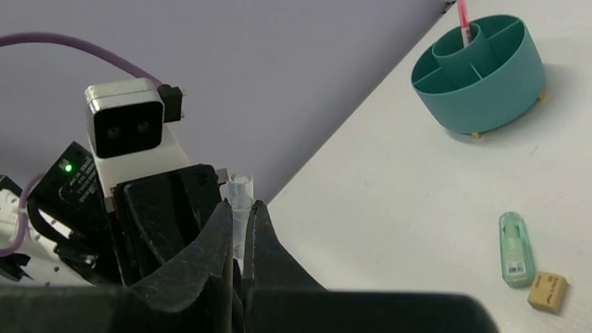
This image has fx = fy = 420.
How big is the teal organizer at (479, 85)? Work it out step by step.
Real size ≈ 14.6 cm
Edges: (455, 28), (503, 125)
Size in the image = √((503 - 455)² + (125 - 28)²) = 108 px
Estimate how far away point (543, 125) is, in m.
0.51
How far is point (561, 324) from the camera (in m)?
0.36
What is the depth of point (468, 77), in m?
0.54
